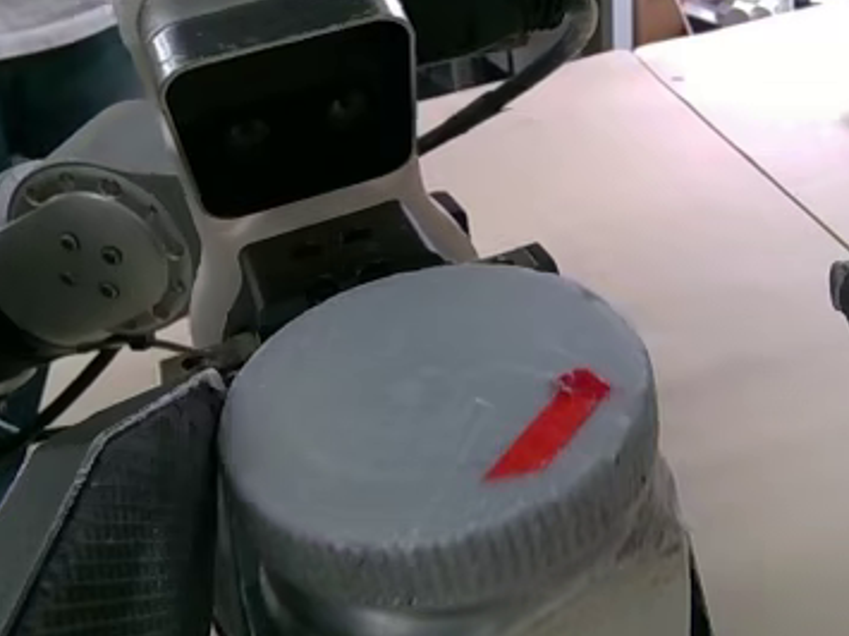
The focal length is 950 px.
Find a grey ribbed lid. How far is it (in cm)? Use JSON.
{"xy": [374, 417], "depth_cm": 9.6}
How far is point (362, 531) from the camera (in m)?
0.084
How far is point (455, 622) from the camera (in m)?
0.080
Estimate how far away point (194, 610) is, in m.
0.083
